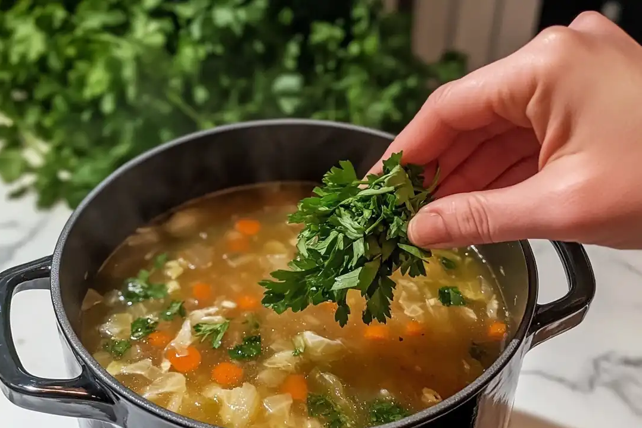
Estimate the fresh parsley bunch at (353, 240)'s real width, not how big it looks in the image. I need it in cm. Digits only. 7.0
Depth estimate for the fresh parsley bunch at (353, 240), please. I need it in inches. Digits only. 22.1
